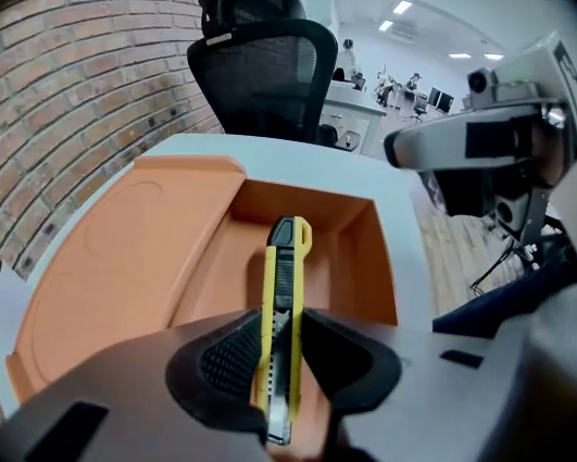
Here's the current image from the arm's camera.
Of the spot at [228, 112] and the orange box at [352, 266], which one is farther from the camera? Answer: The spot at [228, 112]
From this vantage point, how far off is the spot at [431, 210]? Say it as you would aloud. Answer: Fifty-five inches
Where along the depth axis is the spot at [369, 171], counting from the camera? Say it as you would aloud. Answer: Eleven inches
distance camera the spot at [246, 225]
Say it as you would aloud. Answer: Seven inches
Is the camera more than 2.1 inches away from the spot at [392, 297]? Answer: Yes
Which is the closer of the two, the spot at [158, 169] or the spot at [300, 177]? Answer: The spot at [158, 169]
How far is the orange box at [352, 266] located from the spot at [246, 225]? Say it as you would aloud. Answer: Five inches
need distance the spot at [228, 112] to the spot at [300, 177]
Say it as you would aloud. Answer: Twenty inches
